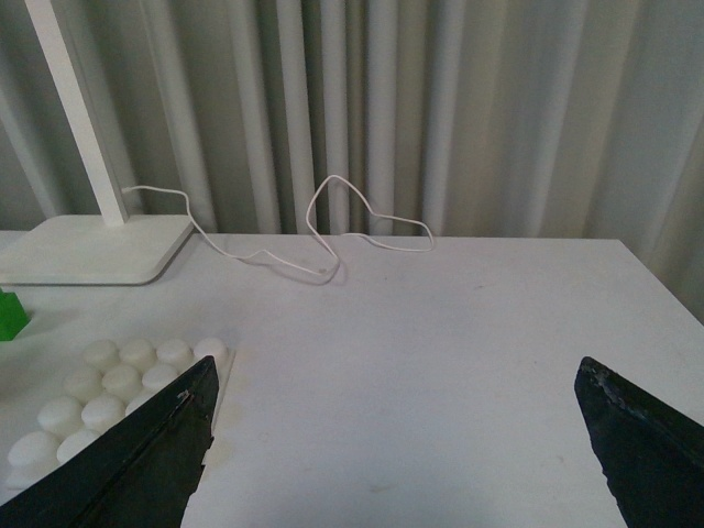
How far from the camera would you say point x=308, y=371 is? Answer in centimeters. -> 37.7 centimeters
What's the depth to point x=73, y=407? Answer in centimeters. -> 31.4 centimeters
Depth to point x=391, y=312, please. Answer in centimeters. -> 44.5 centimeters
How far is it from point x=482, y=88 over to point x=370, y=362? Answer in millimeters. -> 363 millimeters
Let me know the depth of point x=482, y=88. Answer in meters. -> 0.529 meters
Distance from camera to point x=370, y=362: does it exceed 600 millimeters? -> no
